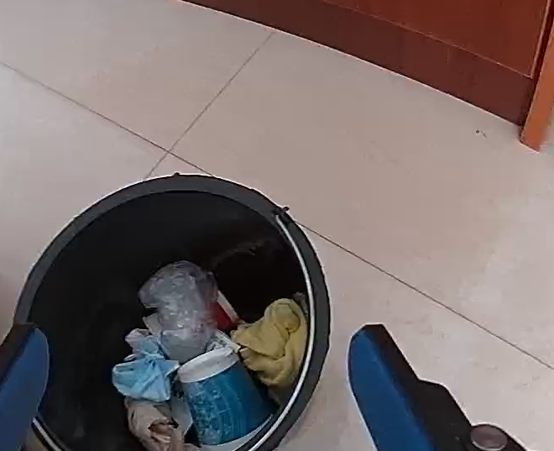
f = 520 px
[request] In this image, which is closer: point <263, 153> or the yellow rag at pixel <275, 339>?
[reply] the yellow rag at pixel <275, 339>
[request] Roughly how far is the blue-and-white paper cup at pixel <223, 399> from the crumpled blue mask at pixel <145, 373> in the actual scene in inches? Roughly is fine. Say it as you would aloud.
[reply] three inches
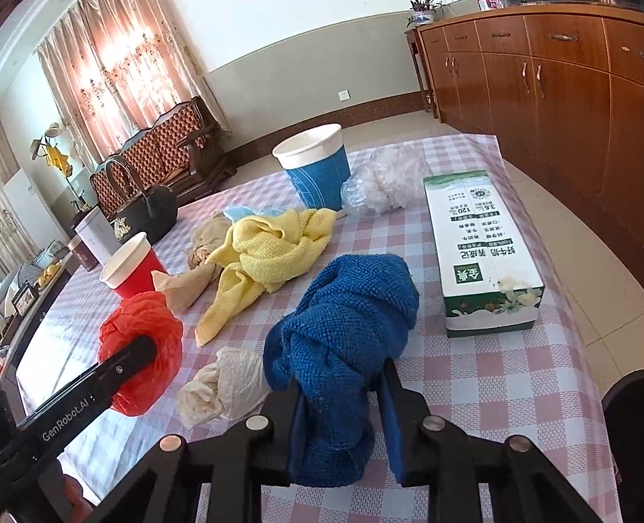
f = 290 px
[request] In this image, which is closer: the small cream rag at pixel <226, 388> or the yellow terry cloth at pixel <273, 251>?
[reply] the small cream rag
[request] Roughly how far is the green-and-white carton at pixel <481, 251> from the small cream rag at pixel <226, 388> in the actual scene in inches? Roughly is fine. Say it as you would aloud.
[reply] six inches
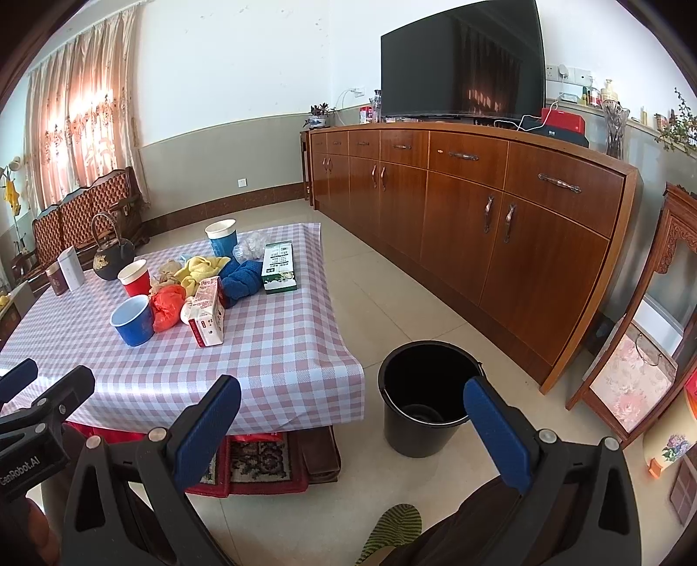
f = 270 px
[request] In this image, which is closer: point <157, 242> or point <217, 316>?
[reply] point <217, 316>
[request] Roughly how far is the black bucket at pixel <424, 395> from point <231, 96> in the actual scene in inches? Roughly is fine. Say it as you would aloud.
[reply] one hundred sixteen inches
